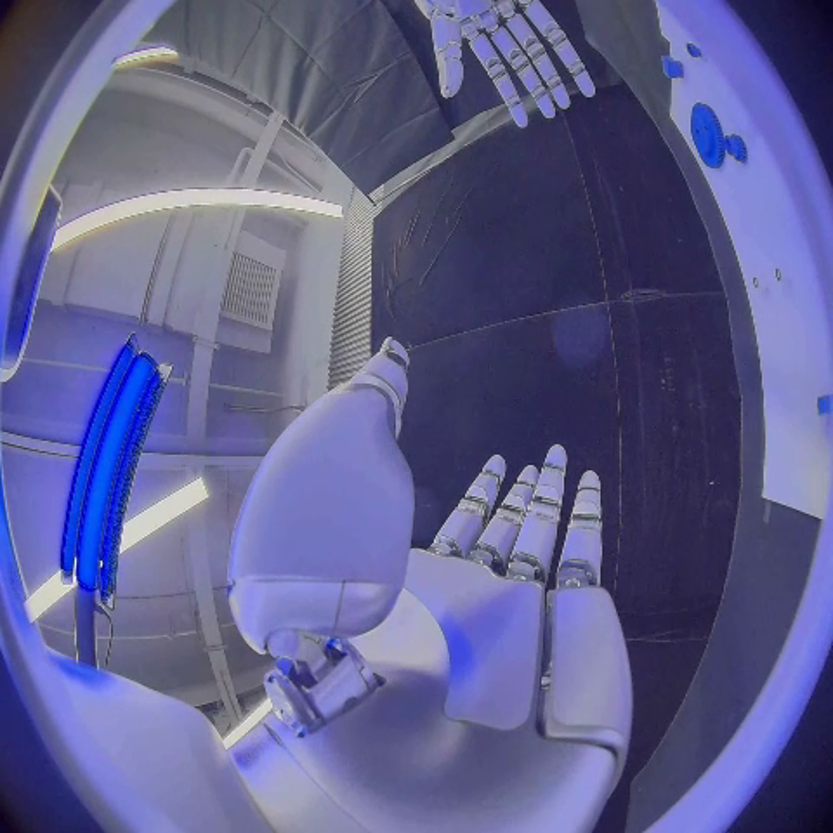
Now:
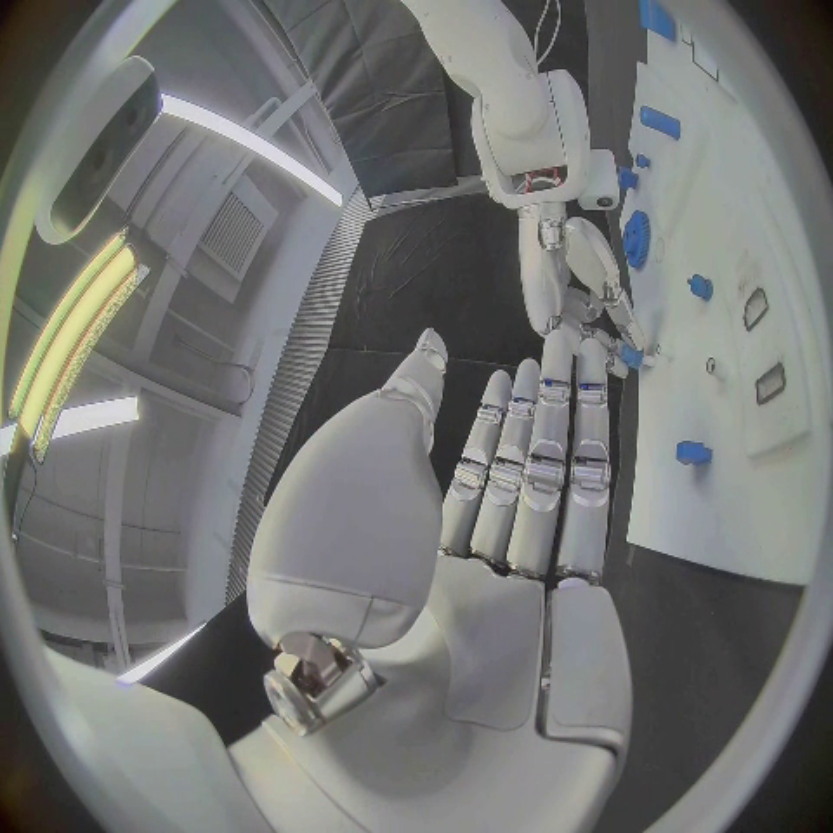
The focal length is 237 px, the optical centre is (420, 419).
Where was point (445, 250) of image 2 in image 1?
[464, 212]
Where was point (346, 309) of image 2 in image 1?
[379, 314]
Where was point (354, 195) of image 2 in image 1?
[353, 198]
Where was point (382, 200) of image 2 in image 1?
[383, 190]
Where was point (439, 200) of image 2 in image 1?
[442, 163]
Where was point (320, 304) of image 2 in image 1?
[352, 319]
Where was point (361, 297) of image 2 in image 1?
[392, 295]
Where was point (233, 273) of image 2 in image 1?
[261, 325]
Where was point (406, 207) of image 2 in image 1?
[410, 185]
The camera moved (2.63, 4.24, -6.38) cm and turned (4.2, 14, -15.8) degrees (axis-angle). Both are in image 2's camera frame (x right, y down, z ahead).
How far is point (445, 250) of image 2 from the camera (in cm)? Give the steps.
In image 1: (464, 212)
Lens distortion: too large to triangulate
Depth ≈ 96.3 cm
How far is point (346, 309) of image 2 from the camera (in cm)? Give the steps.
In image 1: (379, 314)
Lens distortion: too large to triangulate
Depth ≈ 115.7 cm
